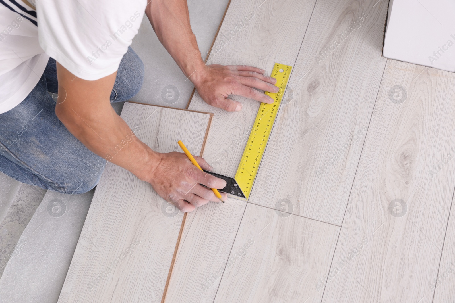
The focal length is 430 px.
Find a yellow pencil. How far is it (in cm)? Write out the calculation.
Location: (198, 166)
Endpoints: (178, 140), (223, 202)
Size in pixels = √((223 − 178)² + (202 − 140)²) = 77 px
Real size ≈ 15.2 cm
Depth = focal length × real size / size in pixels = 430 × 15.2 / 77 = 84.9 cm
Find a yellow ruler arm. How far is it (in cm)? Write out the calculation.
Location: (260, 132)
Endpoints: (241, 190), (284, 64)
Size in pixels = √((284 − 241)² + (190 − 64)²) = 133 px
Real size ≈ 28.0 cm
Depth = focal length × real size / size in pixels = 430 × 28.0 / 133 = 90.5 cm
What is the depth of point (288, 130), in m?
0.915
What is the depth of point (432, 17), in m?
0.836
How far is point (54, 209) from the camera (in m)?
0.979
